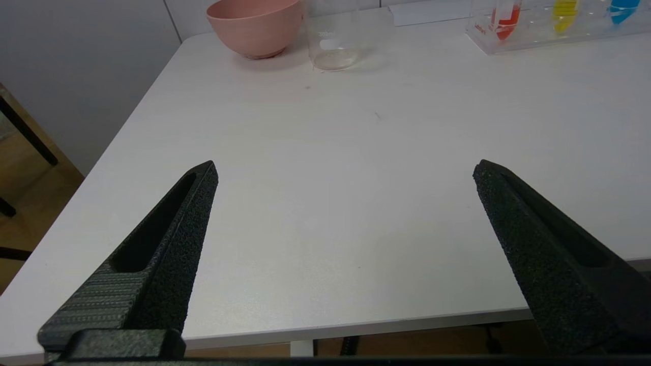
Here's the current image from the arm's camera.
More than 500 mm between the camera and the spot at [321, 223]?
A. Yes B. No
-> B.
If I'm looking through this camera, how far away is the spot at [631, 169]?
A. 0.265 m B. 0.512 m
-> A.
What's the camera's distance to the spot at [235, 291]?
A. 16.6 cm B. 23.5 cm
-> B.
